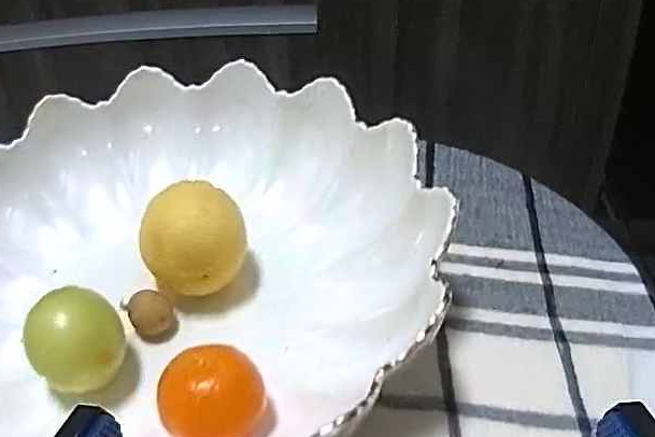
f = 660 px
Prompt: If you numbered the green fruit at (x=75, y=338) and the lemon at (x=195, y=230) from left to right, which would get number 1: the lemon or the green fruit at (x=75, y=338)?
Response: the green fruit

Prompt: If I poke the left side of the lemon, as seen in the image, does it move closer to the green fruit at (x=75, y=338)?
Response: no

